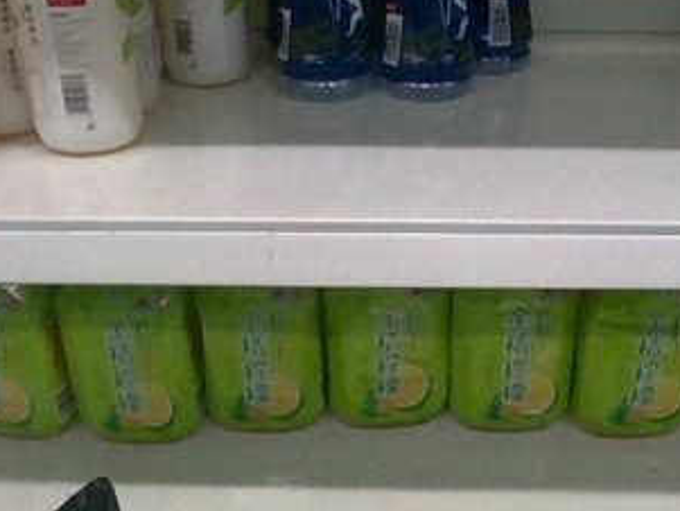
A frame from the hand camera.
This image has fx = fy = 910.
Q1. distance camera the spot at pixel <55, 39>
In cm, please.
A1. About 53.7 cm.

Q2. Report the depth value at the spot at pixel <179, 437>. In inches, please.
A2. The camera is 28.9 in from the spot at pixel <179, 437>.

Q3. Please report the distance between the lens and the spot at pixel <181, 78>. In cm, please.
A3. I'd estimate 70.0 cm.

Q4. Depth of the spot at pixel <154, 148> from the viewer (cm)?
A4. It's 58.9 cm away.

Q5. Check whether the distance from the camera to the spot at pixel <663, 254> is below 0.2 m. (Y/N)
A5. N.

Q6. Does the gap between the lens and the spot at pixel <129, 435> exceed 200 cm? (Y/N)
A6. N.

